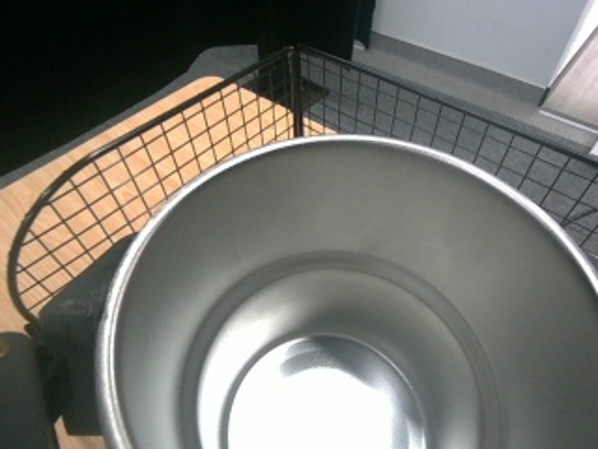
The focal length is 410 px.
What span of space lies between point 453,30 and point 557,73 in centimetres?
42.8

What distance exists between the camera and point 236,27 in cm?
132.9

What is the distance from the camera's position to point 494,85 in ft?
5.266

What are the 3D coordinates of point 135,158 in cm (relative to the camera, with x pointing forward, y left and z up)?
(43.6, 17.5, 7.1)

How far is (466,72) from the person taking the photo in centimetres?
163.7

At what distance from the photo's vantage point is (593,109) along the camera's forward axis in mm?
1511

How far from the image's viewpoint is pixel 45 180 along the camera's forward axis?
41.4 cm

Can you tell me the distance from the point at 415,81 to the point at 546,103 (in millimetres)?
504

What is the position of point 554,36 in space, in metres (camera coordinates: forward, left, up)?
(1.422, -0.906, 0.666)

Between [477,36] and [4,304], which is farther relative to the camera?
[477,36]

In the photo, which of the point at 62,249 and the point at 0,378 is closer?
the point at 0,378

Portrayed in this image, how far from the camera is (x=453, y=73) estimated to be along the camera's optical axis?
1.678m

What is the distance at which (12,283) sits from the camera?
18.1cm

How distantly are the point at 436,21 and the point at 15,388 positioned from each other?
73.50 inches

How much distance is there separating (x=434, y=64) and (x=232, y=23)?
875 mm

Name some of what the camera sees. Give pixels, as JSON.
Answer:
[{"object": "steel cup", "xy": [374, 300]}]

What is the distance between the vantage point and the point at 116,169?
0.424 m

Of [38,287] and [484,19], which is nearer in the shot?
[38,287]
